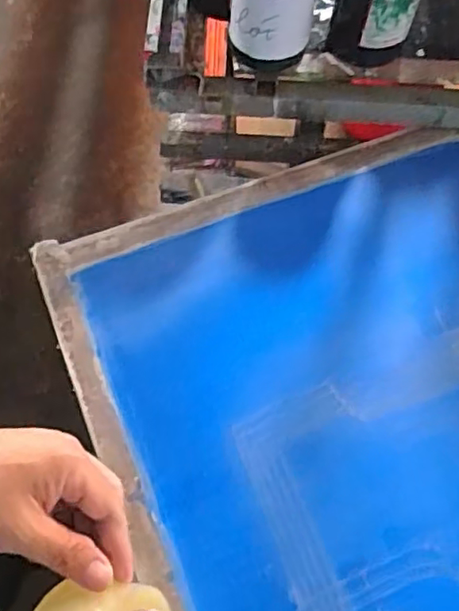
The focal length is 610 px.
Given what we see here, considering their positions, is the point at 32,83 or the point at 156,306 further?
the point at 32,83

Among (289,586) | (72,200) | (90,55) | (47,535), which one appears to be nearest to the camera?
(47,535)

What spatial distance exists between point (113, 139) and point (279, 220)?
1226mm

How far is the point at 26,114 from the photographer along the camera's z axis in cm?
195.5

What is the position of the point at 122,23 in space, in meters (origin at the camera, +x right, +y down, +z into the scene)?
(-0.389, -1.024, 2.150)

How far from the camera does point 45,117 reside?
1.95 m

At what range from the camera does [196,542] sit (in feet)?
2.17

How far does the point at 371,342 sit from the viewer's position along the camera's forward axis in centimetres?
75.8

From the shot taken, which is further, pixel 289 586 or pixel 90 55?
pixel 90 55

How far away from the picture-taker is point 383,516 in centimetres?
68.2

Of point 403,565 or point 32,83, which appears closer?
point 403,565

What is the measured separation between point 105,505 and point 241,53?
63.1cm

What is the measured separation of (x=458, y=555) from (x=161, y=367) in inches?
14.93

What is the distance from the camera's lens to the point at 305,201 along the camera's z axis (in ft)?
2.75

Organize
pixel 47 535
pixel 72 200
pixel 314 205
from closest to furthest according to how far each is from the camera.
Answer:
pixel 47 535, pixel 314 205, pixel 72 200

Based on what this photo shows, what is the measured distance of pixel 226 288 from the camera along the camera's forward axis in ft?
2.55

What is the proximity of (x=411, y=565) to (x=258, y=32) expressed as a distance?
646 mm

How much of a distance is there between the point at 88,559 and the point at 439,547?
0.45 m

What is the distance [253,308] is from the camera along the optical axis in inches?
30.24

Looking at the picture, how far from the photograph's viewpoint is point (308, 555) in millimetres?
662

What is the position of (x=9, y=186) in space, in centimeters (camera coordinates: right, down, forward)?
(-65.8, -36.0, 178.1)

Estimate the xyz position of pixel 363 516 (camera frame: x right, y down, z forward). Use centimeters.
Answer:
(14.2, 22.6, 68.0)

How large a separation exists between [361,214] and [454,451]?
320 millimetres
